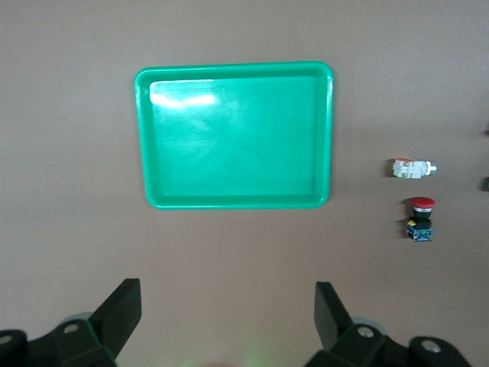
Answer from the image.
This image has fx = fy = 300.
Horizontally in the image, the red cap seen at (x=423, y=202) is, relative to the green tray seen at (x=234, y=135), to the right.
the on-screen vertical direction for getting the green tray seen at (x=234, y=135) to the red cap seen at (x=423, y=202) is down
